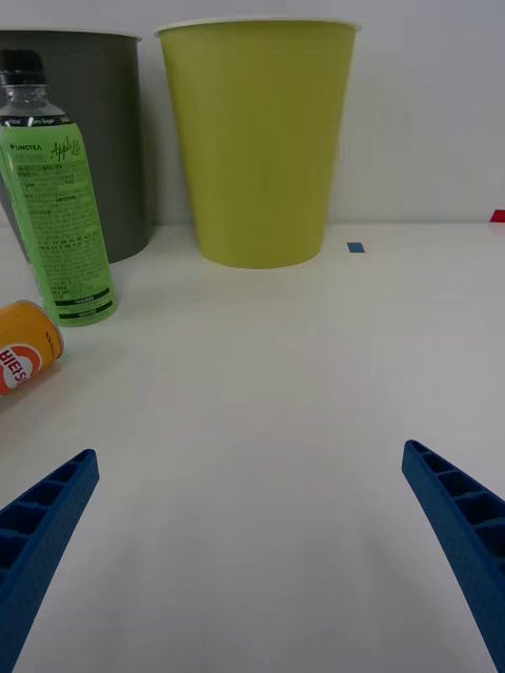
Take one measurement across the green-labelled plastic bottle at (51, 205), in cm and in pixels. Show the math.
Physical span: about 19.3 cm
Edge pixels: (23, 72), (78, 326)
Span in the image = sqrt((78 - 23)^2 + (326 - 72)^2) = 260 px
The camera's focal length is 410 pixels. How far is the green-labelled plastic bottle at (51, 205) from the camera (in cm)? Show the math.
Depth = focal length * physical span / span in the image = 410 * 19.3 / 260 = 30.4 cm
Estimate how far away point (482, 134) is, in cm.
55.4
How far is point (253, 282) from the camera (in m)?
0.45
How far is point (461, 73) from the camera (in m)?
0.52
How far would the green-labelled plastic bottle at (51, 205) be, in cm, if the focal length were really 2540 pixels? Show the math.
Depth = focal length * physical span / span in the image = 2540 * 19.3 / 260 = 188.5 cm
